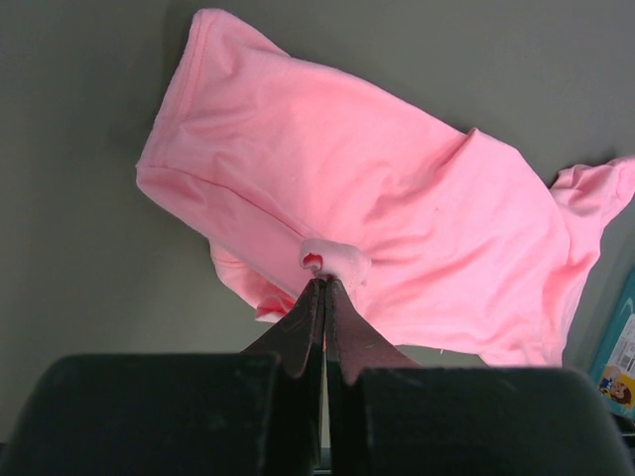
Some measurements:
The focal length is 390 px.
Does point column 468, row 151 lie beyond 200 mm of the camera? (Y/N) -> Y.
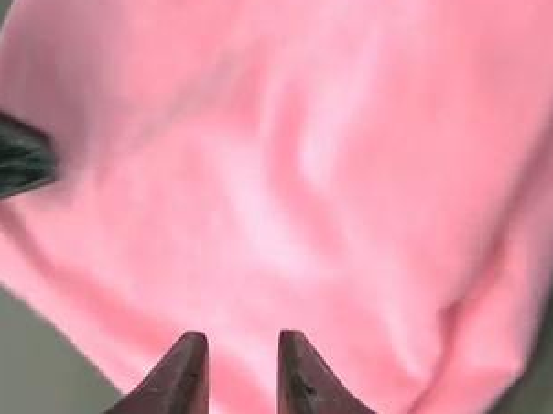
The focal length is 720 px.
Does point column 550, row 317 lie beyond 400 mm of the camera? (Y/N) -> N.
